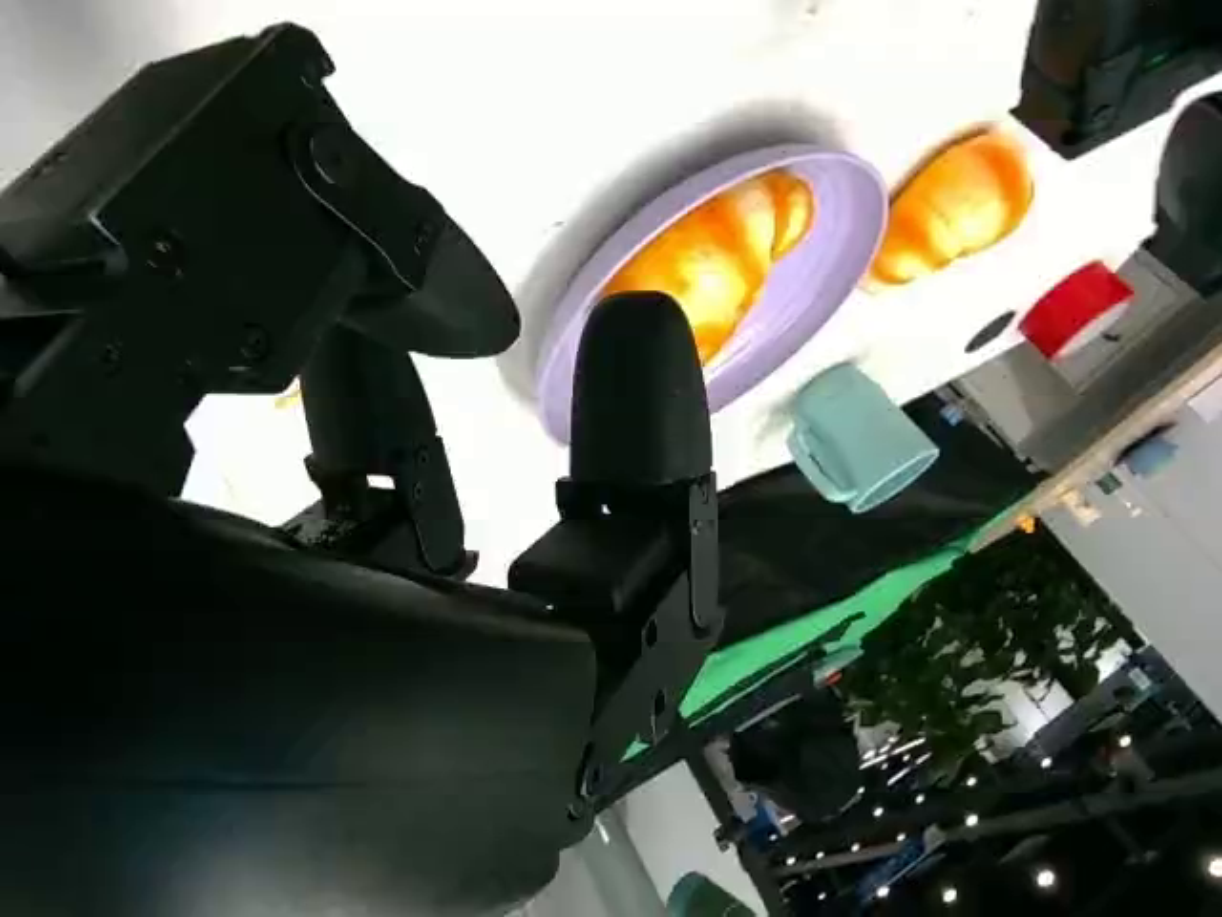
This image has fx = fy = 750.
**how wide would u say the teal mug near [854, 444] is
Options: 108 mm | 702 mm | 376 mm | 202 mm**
108 mm

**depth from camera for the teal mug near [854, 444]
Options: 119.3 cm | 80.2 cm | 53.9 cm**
53.9 cm

